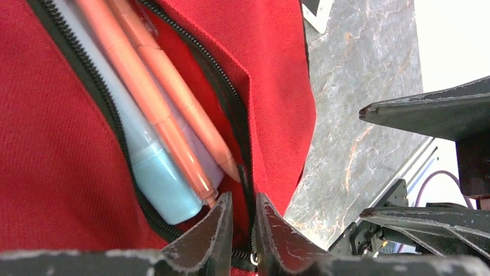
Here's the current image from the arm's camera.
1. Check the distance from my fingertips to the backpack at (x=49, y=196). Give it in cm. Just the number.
8.3
